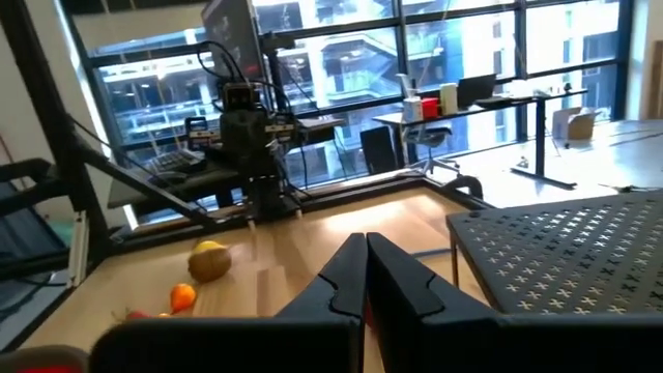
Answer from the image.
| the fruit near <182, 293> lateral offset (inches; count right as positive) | -9.1 |
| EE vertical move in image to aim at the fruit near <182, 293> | down |
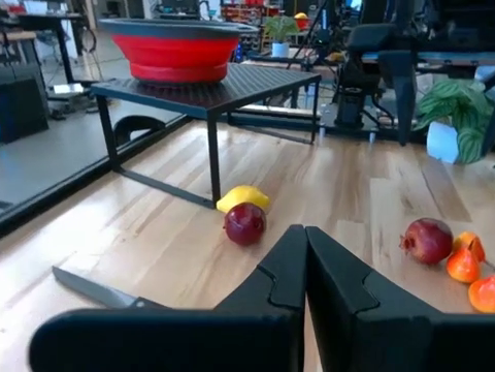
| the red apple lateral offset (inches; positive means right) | -1.7 |
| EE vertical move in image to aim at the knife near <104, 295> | down |
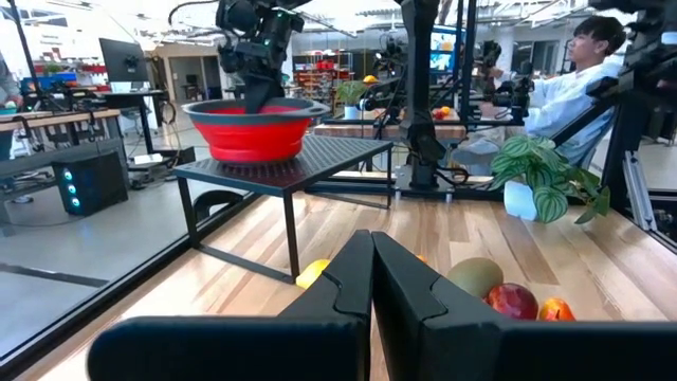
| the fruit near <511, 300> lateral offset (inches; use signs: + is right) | +6.6 |
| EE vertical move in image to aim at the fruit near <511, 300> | down |
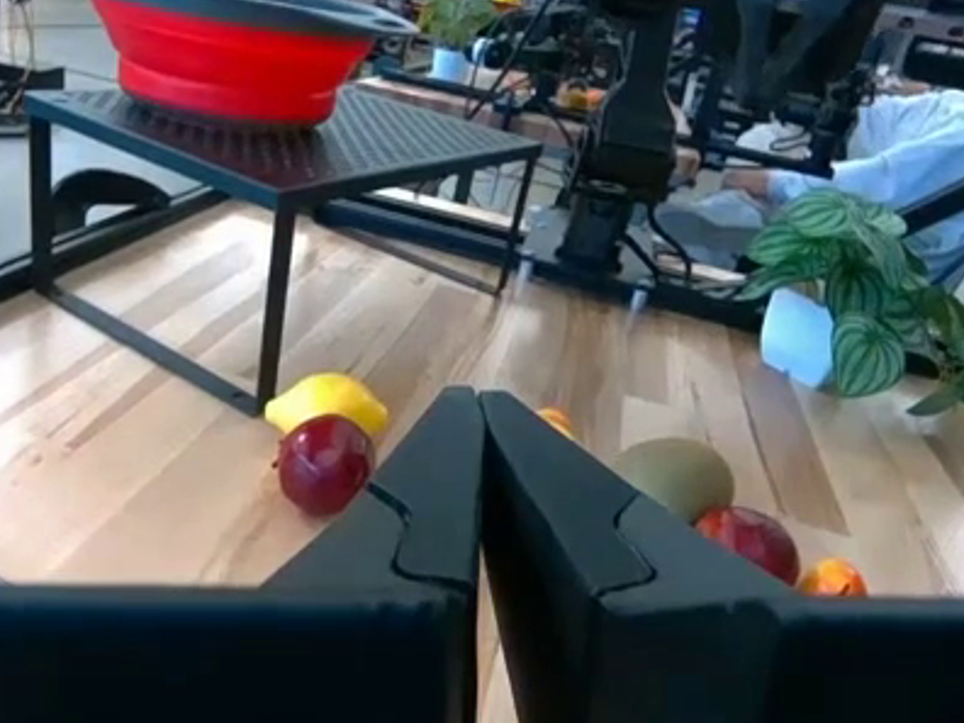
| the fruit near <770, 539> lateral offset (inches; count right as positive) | +6.3 |
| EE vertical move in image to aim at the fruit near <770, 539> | down |
